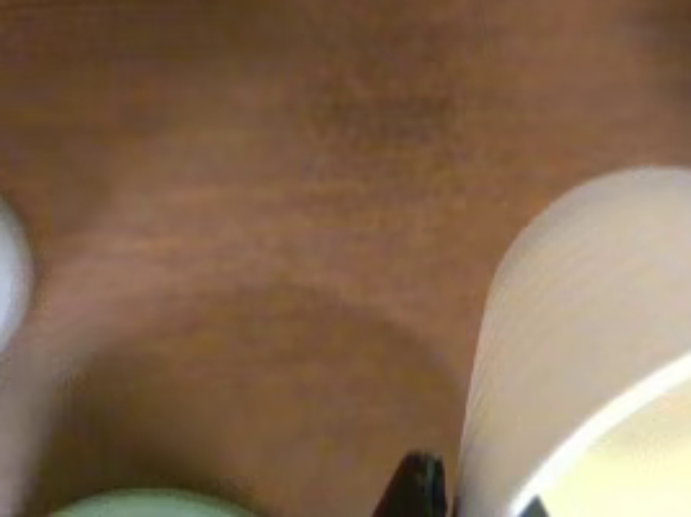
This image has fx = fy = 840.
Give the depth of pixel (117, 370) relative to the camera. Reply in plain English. In this image, the depth of pixel (117, 370) is roughly 8.8 inches.
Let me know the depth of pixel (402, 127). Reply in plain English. Looking through the camera, pixel (402, 127) is about 8.0 inches away.
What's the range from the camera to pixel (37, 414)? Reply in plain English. The estimated depth of pixel (37, 414) from the camera is 9.0 inches.
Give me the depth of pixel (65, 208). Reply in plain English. Pixel (65, 208) lies at roughly 8.5 inches from the camera.
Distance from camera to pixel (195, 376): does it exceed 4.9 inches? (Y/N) Y
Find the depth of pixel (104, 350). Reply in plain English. From where the picture was taken, pixel (104, 350) is about 8.8 inches away.
